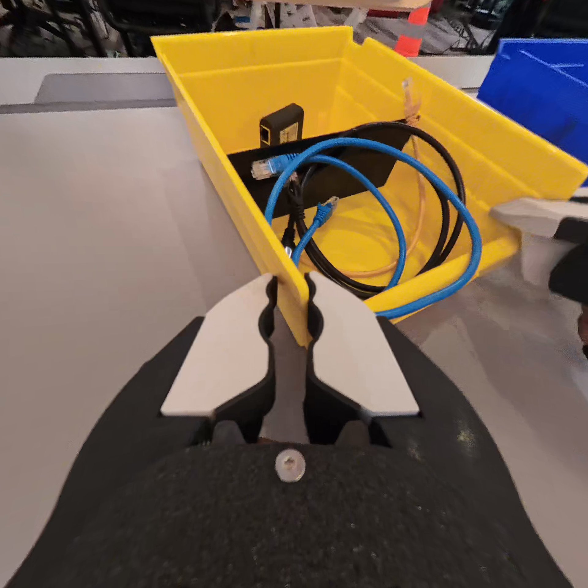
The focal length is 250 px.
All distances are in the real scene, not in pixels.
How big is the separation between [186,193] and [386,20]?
4.529 meters

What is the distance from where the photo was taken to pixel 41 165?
27.1cm

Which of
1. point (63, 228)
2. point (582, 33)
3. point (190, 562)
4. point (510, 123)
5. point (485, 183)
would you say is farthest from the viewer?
point (582, 33)

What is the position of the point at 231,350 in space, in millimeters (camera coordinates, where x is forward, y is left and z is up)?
(80, 20, -18)

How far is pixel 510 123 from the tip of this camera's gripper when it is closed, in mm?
203

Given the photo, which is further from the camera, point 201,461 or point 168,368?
point 168,368

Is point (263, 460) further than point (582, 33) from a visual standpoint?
No

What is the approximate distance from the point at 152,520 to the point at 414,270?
24.8cm

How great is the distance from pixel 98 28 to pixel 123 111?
2663 millimetres

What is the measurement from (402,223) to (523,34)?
335.8cm

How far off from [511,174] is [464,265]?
93mm

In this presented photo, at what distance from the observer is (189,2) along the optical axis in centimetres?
113.9

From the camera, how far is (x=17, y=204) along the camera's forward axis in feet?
0.788

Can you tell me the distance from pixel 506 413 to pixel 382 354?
0.174 meters

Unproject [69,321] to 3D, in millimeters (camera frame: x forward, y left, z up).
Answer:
(186, 169, -21)

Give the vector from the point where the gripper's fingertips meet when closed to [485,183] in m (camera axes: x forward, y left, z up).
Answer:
(0.063, -0.162, 0.083)

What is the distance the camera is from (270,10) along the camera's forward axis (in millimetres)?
1711

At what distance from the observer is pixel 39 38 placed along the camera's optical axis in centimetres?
182.9

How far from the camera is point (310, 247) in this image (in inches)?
8.34

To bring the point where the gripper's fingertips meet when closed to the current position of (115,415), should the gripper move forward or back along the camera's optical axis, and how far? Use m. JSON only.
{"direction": "back", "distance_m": 0.081}

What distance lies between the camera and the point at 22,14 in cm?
172.2

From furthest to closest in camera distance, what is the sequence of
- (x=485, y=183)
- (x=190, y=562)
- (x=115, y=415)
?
(x=485, y=183) > (x=115, y=415) > (x=190, y=562)

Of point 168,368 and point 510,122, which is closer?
point 168,368

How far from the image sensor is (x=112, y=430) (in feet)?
0.192

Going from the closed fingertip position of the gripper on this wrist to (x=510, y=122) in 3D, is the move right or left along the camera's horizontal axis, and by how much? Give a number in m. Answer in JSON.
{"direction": "right", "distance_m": 0.162}

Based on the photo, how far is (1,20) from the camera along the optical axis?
5.763 ft

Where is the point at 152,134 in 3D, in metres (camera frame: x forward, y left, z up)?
(0.318, 0.182, 0.206)
